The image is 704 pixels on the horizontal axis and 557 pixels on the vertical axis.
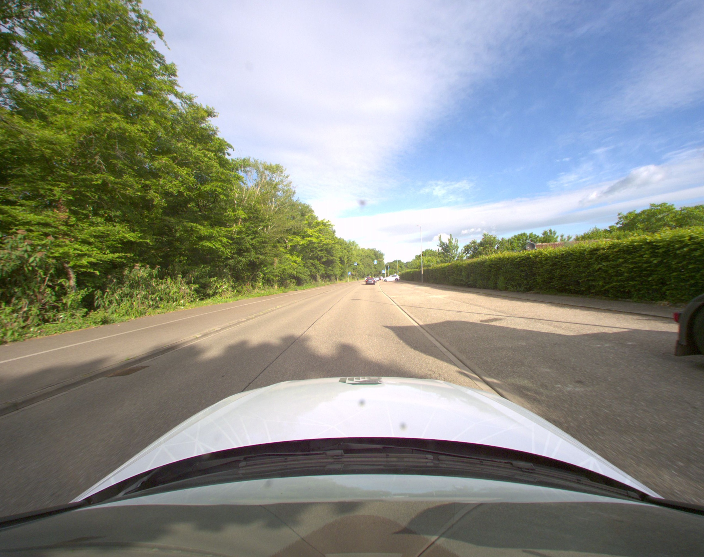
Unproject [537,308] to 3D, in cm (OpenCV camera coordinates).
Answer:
(621, 109, 909)

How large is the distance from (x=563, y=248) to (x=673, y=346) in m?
10.1

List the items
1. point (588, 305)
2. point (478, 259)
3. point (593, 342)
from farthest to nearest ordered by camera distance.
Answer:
1. point (478, 259)
2. point (588, 305)
3. point (593, 342)

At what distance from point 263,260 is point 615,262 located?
2383 cm

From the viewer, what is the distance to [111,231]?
996 cm

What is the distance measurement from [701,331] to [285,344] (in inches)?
273

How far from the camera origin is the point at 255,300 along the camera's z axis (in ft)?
66.1

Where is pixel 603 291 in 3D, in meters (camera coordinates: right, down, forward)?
(9.23, 0.54, 9.88)

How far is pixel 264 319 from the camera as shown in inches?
451

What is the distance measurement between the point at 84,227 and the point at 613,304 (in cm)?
1850

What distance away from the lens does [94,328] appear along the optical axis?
907 cm

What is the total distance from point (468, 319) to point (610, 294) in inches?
231

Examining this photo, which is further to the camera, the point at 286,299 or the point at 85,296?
the point at 286,299

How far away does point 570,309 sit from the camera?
840 centimetres

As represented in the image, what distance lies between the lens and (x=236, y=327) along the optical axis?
9.99m

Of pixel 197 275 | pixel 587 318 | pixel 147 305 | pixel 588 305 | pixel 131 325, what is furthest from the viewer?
pixel 197 275

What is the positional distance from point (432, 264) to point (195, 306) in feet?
107

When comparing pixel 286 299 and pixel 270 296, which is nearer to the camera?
pixel 286 299

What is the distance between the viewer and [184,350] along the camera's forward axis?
6.91 meters

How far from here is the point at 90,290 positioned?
34.0 ft

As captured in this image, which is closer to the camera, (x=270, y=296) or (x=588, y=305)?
(x=588, y=305)

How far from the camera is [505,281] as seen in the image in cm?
1616

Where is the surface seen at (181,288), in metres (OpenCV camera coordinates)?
(-10.13, 0.68, 15.20)
